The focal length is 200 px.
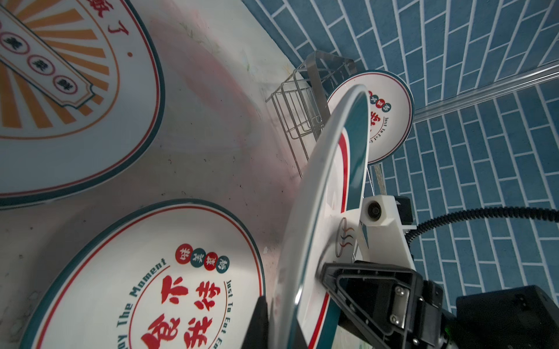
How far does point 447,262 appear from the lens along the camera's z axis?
62.4 centimetres

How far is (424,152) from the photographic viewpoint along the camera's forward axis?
0.707m

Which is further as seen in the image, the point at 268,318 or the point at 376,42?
the point at 376,42

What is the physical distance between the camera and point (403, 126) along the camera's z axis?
0.438m

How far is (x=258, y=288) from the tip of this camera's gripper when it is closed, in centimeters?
19.1

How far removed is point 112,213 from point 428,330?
257 mm

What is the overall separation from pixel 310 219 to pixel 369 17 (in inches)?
20.53

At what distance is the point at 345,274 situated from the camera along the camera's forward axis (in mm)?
154

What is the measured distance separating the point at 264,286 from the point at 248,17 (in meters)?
0.430

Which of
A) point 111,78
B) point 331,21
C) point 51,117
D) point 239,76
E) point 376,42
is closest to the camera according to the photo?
point 51,117

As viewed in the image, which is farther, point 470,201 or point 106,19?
point 470,201

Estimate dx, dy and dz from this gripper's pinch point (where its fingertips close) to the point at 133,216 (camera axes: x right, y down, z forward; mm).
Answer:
(-109, -32, 61)

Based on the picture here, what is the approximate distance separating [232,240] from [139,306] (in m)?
0.103

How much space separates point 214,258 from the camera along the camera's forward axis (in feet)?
0.733

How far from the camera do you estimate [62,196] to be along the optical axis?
0.113 metres

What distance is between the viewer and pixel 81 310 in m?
0.132

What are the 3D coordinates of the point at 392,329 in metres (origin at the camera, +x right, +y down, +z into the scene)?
(0.085, 0.092, 0.138)

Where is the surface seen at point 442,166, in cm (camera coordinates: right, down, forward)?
(58.6, -7.8, 67.0)

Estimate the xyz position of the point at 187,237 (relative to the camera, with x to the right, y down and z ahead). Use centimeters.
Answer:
(-8.6, 4.4, 19.9)

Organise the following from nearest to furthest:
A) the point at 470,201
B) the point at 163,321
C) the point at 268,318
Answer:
the point at 268,318 < the point at 163,321 < the point at 470,201

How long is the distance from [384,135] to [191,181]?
442 millimetres

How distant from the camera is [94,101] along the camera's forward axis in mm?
140

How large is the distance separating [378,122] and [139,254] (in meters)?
0.506

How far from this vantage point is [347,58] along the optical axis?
19.73 inches

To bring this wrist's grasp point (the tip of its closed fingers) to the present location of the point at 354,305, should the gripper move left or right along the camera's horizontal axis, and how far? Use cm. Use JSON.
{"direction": "right", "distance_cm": 6.4}

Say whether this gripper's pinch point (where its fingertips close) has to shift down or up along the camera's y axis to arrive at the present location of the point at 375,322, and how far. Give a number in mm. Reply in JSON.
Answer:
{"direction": "down", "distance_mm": 40}

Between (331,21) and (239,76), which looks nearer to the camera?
(239,76)
